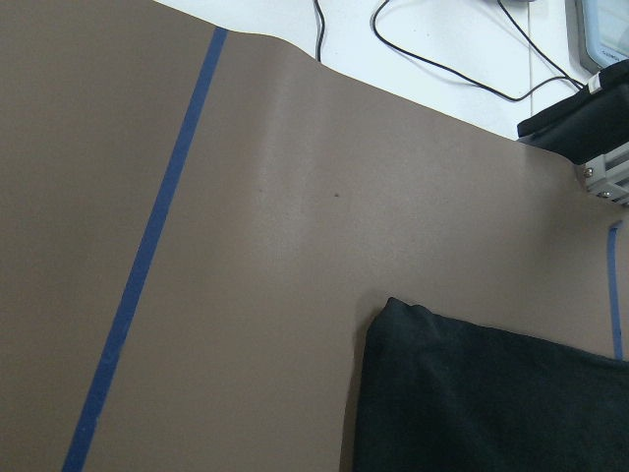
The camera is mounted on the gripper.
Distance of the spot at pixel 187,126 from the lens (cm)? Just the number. 33.2
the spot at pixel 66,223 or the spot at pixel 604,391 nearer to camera spot at pixel 66,223
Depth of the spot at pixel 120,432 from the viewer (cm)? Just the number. 25.7
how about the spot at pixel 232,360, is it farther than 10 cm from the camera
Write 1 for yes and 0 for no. 1
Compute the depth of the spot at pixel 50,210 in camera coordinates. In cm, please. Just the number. 28.4
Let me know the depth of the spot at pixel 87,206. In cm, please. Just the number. 29.2
